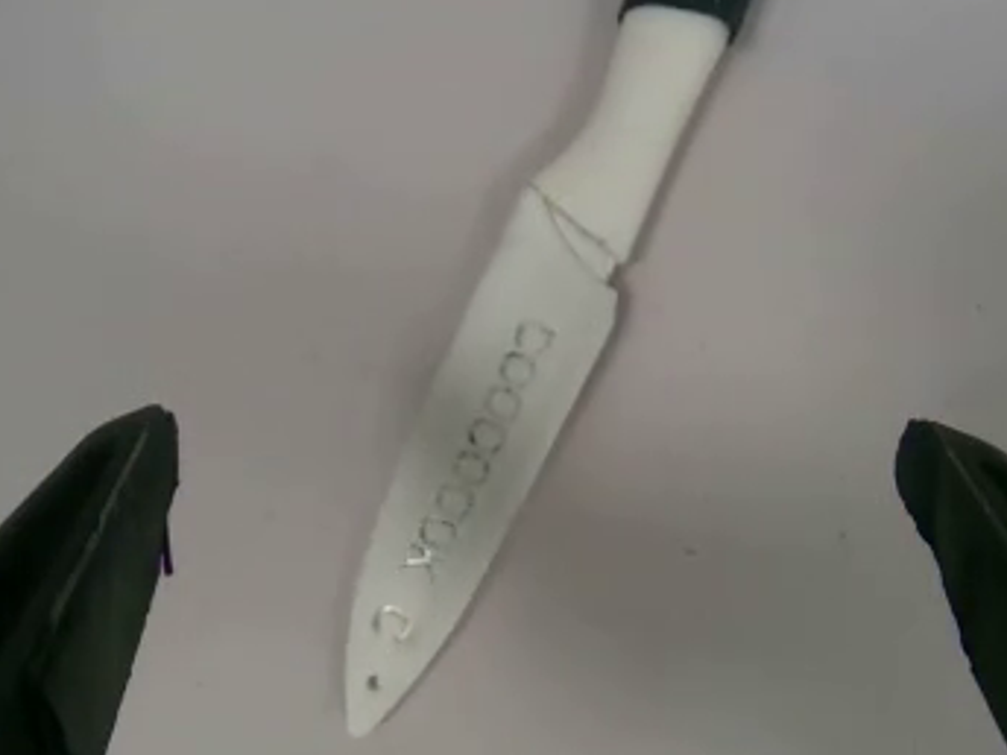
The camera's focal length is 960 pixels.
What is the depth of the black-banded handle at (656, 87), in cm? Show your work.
Physical size ~ 1.9 cm
Endpoints: (607, 64), (695, 105)
Size in pixels = sqrt((695 - 607)**2 + (105 - 64)**2) = 97 px
Depth = focal length * physical size / size in pixels = 960 * 1.9 / 97 = 18.8 cm
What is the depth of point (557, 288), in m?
0.193
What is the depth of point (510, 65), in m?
0.195
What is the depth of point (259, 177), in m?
0.197
